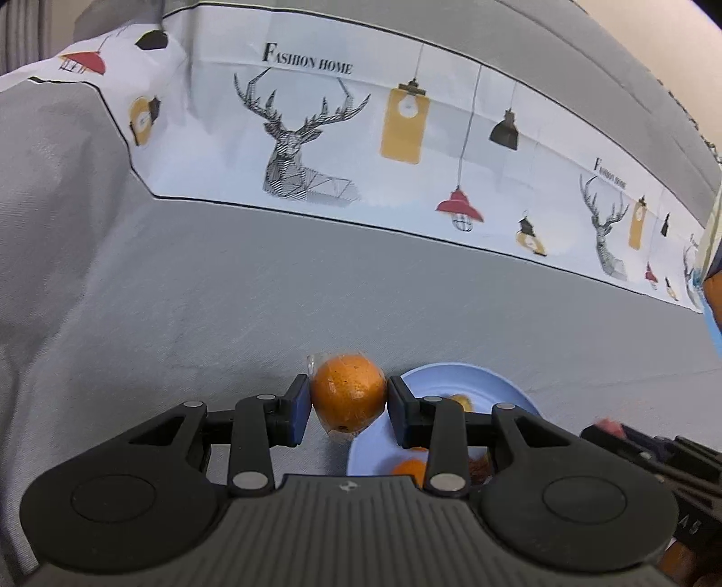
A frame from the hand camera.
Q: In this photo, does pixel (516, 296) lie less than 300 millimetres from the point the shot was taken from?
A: no
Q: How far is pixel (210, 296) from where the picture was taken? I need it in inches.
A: 11.0 inches.
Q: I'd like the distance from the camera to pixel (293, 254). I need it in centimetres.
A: Depth: 33.8 centimetres.
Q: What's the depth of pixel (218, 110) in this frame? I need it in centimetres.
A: 38.5 centimetres from the camera.
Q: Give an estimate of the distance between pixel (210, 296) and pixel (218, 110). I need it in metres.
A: Around 0.289 metres, point to point.
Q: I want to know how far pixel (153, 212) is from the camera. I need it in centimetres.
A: Looks like 31.7 centimetres.
